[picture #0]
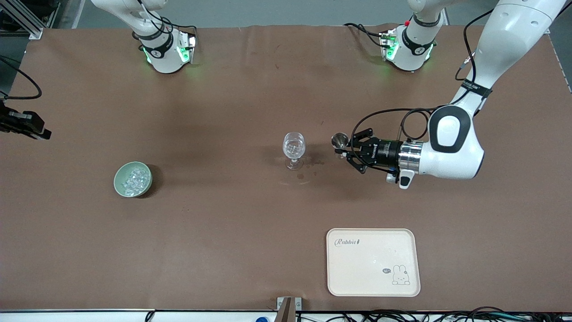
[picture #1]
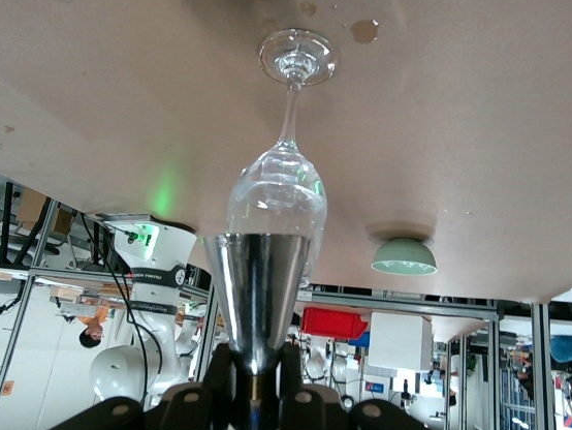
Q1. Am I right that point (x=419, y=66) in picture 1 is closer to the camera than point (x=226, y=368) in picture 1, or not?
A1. nope

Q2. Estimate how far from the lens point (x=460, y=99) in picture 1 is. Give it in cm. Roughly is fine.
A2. About 38 centimeters from the camera.

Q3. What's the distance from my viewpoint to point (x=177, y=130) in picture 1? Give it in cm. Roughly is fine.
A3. 51 centimeters or so.

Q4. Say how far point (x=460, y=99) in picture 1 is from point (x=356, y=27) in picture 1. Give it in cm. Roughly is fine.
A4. It comes to 13 centimeters.

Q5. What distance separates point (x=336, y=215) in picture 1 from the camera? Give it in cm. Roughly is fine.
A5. Close to 75 centimeters.

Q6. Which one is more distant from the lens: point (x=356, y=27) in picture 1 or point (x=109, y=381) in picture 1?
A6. Point (x=109, y=381) in picture 1.

